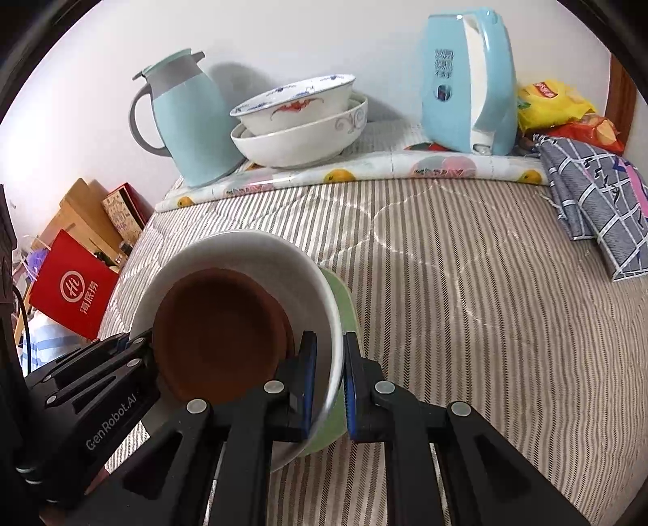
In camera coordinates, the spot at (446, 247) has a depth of 21.4 centimeters.
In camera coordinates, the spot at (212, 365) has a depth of 11.5 centimeters.
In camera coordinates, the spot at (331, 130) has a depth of 24.8 centimeters.
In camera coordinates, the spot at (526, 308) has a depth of 16.4 centimeters.
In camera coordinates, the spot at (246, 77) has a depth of 32.7 centimeters.
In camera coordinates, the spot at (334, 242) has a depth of 24.4 centimeters.
